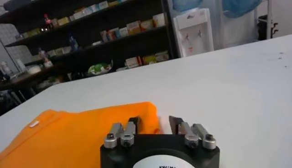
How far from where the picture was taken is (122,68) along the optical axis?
1.801 m

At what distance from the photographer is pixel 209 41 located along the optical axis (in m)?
1.317

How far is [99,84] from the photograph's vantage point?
1.699ft

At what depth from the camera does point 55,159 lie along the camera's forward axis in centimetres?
23.0

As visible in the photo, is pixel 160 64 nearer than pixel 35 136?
No

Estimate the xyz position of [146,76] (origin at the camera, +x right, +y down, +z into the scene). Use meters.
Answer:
(-0.005, -0.030, 0.464)

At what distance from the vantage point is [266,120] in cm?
19.3

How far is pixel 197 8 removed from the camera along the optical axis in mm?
1303

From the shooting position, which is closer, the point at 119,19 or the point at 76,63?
the point at 119,19

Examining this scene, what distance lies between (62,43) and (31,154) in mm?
2172

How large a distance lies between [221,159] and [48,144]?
10.84 inches

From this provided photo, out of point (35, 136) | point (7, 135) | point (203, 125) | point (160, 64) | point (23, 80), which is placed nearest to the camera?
point (203, 125)

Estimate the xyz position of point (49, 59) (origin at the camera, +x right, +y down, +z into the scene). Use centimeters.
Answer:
(-127.4, -34.5, 194.5)

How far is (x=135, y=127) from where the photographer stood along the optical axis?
0.640 ft

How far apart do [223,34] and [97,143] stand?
5.684 feet

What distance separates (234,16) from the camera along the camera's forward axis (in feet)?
4.073

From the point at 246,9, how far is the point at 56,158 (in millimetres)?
1429
